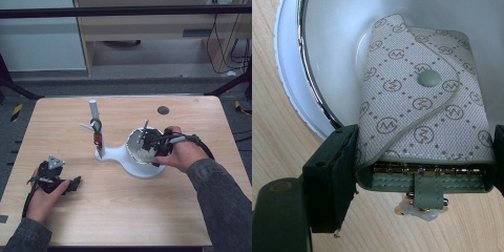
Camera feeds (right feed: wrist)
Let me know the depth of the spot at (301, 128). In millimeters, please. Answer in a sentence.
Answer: The spot at (301, 128) has a depth from the camera of 177 millimeters.
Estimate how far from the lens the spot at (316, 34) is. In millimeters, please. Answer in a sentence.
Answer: The distance between the lens and the spot at (316, 34) is 119 millimeters.
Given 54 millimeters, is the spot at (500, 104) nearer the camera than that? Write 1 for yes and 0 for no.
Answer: 0
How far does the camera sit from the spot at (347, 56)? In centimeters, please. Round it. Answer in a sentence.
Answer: Along the camera's viewing axis, the spot at (347, 56) is 16 centimeters out.
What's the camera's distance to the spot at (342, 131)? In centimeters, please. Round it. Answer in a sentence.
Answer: In this image, the depth of the spot at (342, 131) is roughly 9 centimeters.
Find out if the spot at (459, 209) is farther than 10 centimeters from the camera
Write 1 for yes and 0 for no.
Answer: 1
